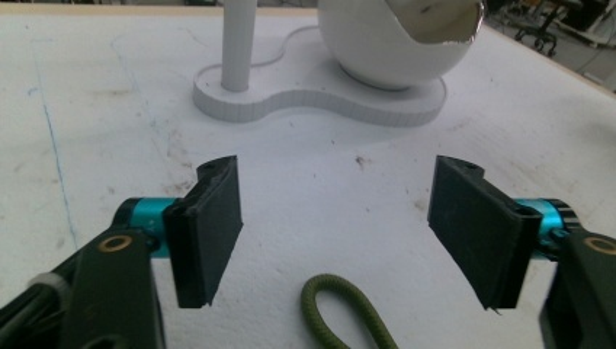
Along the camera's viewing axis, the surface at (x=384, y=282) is 16.0 cm out.
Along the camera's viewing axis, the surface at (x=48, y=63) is 22.1 cm out.
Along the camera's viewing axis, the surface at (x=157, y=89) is 22.8 cm out.
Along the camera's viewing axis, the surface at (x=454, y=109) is 31.9 cm out.
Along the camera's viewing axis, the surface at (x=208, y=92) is 21.8 cm out.
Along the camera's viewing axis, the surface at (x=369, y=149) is 23.7 cm out.
